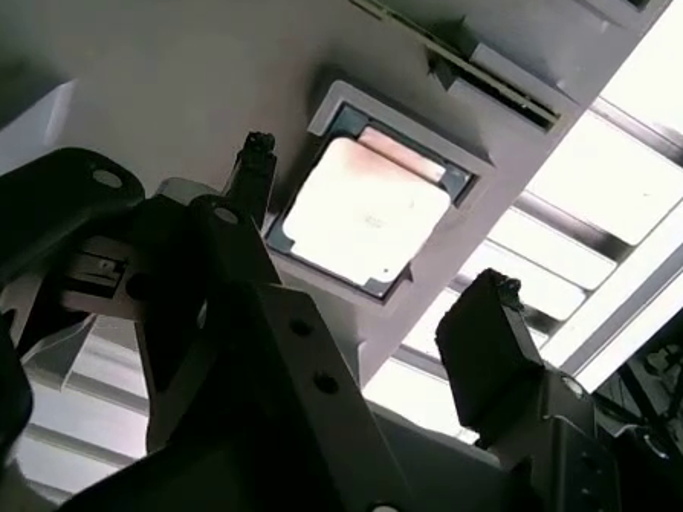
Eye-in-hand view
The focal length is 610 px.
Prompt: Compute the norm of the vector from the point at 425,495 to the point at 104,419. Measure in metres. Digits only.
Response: 0.229

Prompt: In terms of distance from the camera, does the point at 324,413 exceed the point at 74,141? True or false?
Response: false

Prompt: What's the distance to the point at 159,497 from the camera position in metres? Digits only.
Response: 0.062

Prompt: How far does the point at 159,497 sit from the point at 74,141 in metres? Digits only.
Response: 0.161

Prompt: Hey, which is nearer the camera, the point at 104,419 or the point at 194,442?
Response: point at 194,442

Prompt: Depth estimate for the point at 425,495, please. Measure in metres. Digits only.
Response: 0.077

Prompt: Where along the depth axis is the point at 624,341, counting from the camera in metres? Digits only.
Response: 0.251

